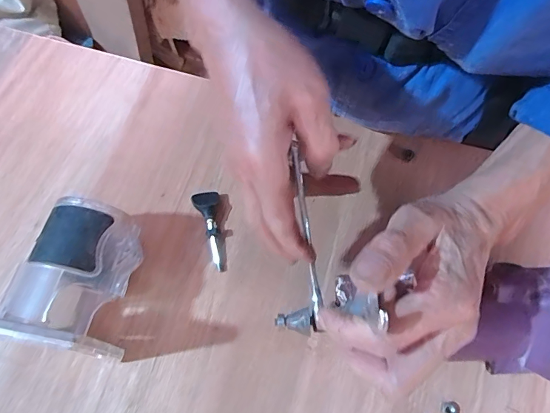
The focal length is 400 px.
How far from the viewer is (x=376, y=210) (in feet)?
1.207

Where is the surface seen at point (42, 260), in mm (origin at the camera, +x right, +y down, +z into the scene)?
(-168, 39, 286)

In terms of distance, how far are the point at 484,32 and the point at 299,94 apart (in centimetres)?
12.0

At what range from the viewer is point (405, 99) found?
32.2 cm

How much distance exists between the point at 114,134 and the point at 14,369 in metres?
0.225

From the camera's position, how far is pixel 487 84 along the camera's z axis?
1.006ft

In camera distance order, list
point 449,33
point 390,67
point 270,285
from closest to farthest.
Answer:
point 449,33 < point 390,67 < point 270,285

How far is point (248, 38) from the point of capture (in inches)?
8.22

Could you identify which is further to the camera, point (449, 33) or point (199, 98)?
point (199, 98)

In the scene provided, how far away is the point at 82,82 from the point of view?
0.427 m

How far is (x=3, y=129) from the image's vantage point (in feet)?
1.331

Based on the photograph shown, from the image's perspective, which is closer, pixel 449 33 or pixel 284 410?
pixel 449 33

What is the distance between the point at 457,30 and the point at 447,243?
132 millimetres

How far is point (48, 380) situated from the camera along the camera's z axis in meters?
0.321

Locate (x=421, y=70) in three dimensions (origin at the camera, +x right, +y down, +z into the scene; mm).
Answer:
(117, -109, 313)

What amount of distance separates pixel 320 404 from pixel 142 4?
123.3 centimetres

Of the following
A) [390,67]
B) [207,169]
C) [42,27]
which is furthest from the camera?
[42,27]

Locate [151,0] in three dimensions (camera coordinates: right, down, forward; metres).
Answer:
(-0.378, -0.634, 1.195)

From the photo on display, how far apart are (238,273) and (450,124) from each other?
0.228 m

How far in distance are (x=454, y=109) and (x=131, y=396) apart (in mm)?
350

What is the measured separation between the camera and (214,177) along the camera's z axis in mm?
384

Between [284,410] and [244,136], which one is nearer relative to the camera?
[244,136]

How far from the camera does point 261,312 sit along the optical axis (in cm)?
33.9
